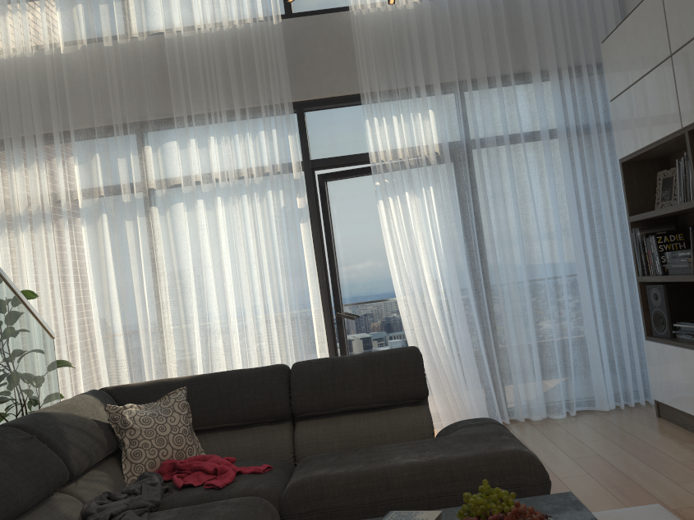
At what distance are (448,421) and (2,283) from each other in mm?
2746

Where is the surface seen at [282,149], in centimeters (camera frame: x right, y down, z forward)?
(-45, -77, 510)

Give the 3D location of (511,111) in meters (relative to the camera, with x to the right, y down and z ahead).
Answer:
(1.17, -1.06, 5.14)

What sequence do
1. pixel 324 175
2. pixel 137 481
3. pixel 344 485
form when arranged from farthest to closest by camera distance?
pixel 324 175, pixel 137 481, pixel 344 485

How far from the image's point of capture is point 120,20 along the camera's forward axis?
519cm

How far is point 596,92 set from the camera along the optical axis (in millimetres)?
5064

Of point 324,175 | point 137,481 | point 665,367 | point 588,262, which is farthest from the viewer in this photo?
point 324,175

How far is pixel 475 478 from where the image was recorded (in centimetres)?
265

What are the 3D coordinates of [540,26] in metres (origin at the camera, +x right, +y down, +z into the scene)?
(1.37, -1.65, 5.08)

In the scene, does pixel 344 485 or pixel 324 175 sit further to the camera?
pixel 324 175

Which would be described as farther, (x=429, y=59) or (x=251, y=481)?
(x=429, y=59)

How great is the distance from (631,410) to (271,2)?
3808 mm

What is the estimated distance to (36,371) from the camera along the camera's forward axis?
3.45 meters

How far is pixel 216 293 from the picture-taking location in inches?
201

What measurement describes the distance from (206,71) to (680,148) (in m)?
3.20

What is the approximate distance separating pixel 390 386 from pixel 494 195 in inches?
84.4

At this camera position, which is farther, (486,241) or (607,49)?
(486,241)

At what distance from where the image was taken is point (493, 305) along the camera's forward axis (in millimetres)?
5140

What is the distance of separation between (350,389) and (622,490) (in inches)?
52.9

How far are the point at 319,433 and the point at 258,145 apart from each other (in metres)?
2.51

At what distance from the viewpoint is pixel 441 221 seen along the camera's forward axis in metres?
5.03

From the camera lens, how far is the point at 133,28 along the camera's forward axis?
5.32 metres

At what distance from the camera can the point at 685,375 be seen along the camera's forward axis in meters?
4.09
